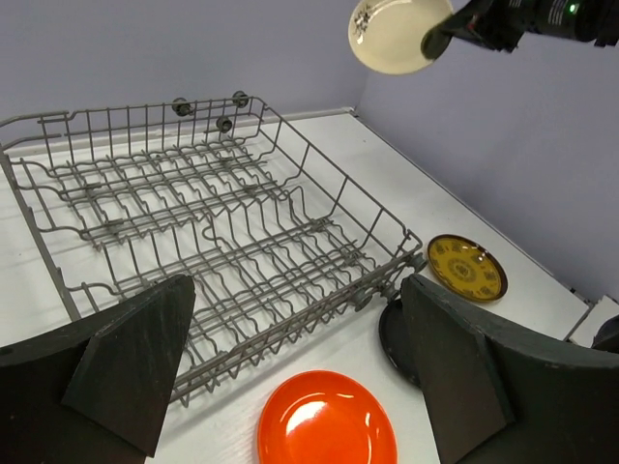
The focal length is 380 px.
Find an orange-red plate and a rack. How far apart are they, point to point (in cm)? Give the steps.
Orange-red plate: at (321, 418), depth ≈ 41.7 cm
Rack: at (209, 190), depth ≈ 63.0 cm
Gap across the image ≈ 33.2 cm
Depth gap = 63.0 - 41.7 = 21.3 cm
Distance = sqrt(gap across the image^2 + depth gap^2) = sqrt(33.2^2 + 21.3^2) = 39.4 cm
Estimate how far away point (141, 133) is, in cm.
67.9
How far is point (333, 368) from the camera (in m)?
0.466
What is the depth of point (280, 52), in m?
0.769
